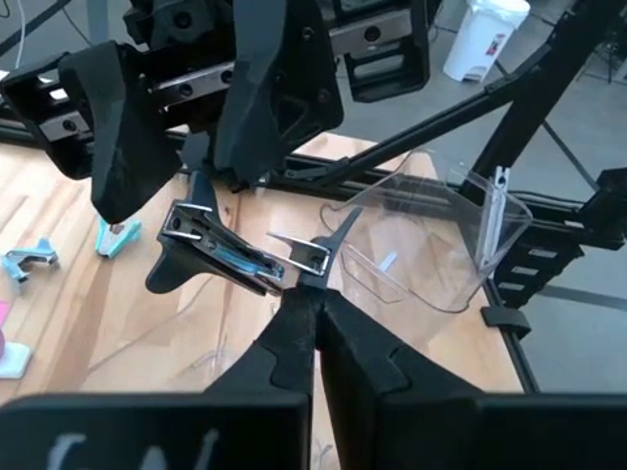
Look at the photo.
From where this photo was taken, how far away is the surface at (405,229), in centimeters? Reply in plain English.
From the lens, the surface at (405,229) is about 62.2 centimeters away.

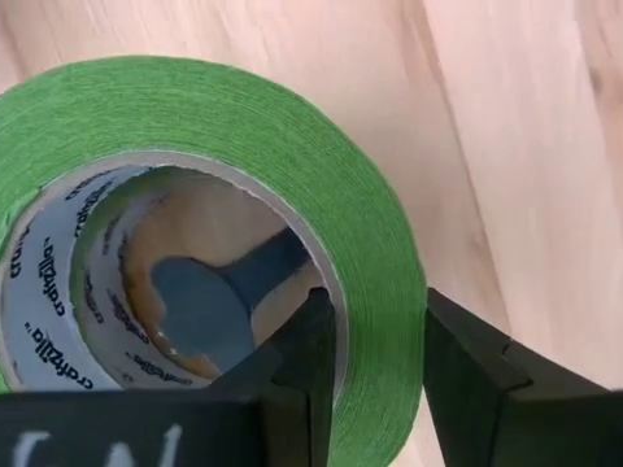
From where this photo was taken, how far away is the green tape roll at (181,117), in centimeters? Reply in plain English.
From the lens, the green tape roll at (181,117) is about 8.9 centimeters away.

